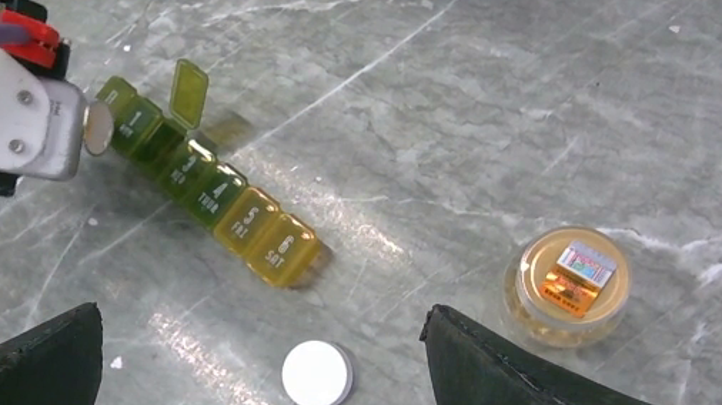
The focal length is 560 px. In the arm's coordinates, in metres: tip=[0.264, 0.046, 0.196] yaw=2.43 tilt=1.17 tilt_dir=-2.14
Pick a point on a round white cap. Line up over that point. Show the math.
Round white cap: at (317, 365)
Going straight down, the gripper lands at: (384, 364)
Error right in the image ≈ -0.036 m
Error up in the image ≈ -0.001 m
Image right, in the arm's axes = (cos(yaw), sin(yaw)) = (cos(2.43), sin(2.43)) = (-0.757, 0.653)
Image up, in the arm's axes = (-sin(yaw), cos(yaw)) = (-0.653, -0.757)
Move = error right * image right + error up * image up = -0.036 * (-0.757, 0.653) + (-0.001) * (-0.653, -0.757) = (0.028, -0.023) m
Goal = tip + move = (0.264, 0.046) + (0.028, -0.023) = (0.292, 0.023) m
Length of the move = sqrt(0.028^2 + (-0.023)^2) = 0.036 m
Already lined up (within 0.02 m)? 0.036 >= 0.02, so no
